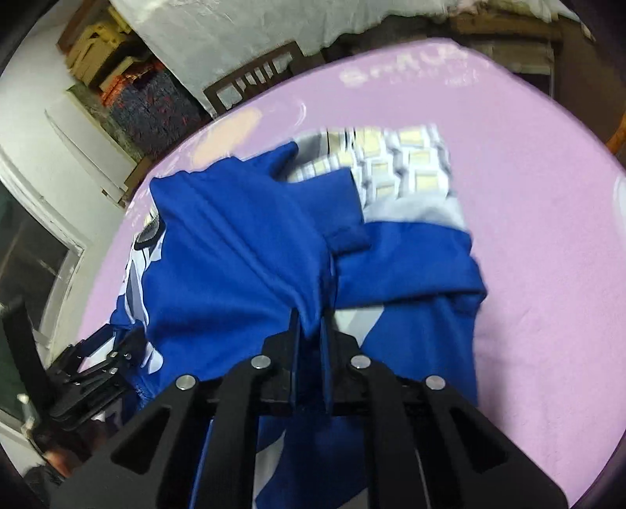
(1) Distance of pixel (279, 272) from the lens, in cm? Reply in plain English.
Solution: Pixel (279, 272) is at a depth of 13.1 cm.
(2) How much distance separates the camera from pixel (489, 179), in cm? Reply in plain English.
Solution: Pixel (489, 179) lies at roughly 13.2 cm from the camera.
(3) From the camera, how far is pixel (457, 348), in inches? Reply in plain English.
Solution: Pixel (457, 348) lies at roughly 3.4 in from the camera.
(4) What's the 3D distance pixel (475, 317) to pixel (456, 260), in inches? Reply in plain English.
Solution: The segment joining pixel (475, 317) and pixel (456, 260) has a length of 1.2 in.
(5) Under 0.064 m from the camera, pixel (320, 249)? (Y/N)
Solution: N
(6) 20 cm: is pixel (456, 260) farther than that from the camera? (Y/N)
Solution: N
